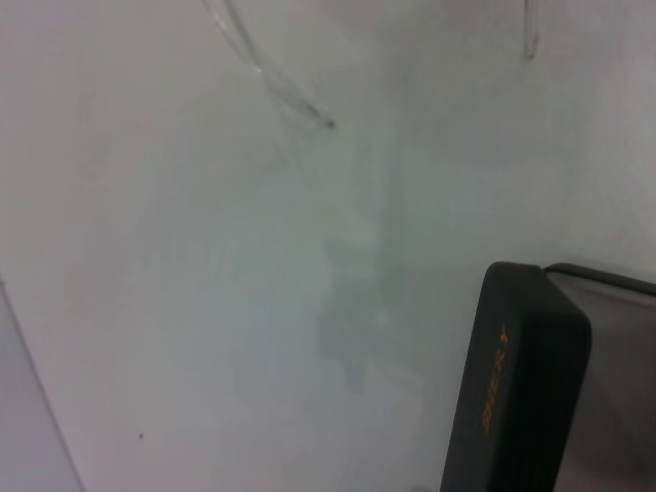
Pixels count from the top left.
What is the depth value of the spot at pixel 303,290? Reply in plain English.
The camera's distance to the spot at pixel 303,290 comes out to 285 mm.
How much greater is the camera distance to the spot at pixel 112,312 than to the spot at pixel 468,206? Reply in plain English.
The depth of the spot at pixel 112,312 exceeds that of the spot at pixel 468,206 by 97 mm.
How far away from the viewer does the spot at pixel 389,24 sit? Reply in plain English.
Relative to the camera, the spot at pixel 389,24 sits at a depth of 255 mm.
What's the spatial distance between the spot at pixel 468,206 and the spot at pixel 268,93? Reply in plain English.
Going straight from the spot at pixel 468,206 to the spot at pixel 268,93 covers 104 mm.
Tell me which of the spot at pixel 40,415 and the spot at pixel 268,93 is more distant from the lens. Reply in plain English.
Ranking the spot at pixel 40,415 and the spot at pixel 268,93 by depth, the farther comes out as the spot at pixel 40,415.
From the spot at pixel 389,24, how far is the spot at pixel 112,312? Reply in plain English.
The Euclidean distance from the spot at pixel 389,24 to the spot at pixel 112,312 measures 211 mm.
